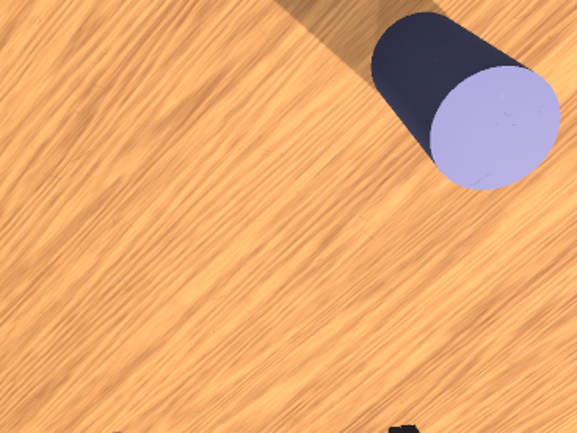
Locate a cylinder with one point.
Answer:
(464, 101)

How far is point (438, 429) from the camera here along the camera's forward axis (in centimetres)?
34.9

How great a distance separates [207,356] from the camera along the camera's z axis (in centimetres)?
31.0

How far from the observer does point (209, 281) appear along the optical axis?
291 mm

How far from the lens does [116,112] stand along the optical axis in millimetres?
251

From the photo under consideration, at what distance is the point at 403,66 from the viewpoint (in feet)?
0.72

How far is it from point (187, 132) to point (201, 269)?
6.2cm

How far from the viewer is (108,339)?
29.9 centimetres

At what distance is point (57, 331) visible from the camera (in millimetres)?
294

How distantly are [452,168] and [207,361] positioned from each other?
163 millimetres

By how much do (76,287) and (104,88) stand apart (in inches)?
3.54

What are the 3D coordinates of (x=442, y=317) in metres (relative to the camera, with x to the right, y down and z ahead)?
(0.070, 0.046, 0.315)

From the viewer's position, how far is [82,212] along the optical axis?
0.27m

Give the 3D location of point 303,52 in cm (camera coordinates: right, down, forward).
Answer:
(0.5, -6.0, 24.9)
